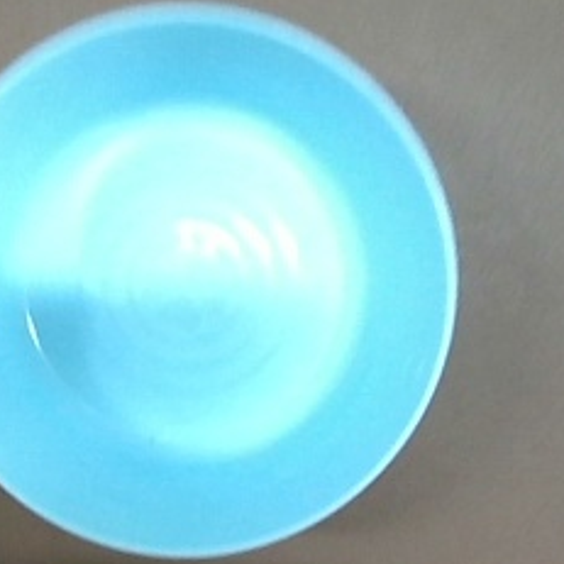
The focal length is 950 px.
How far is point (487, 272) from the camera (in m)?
0.25
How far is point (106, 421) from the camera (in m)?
0.25
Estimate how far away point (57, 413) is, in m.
0.25
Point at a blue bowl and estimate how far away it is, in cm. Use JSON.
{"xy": [186, 282], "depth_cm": 24.9}
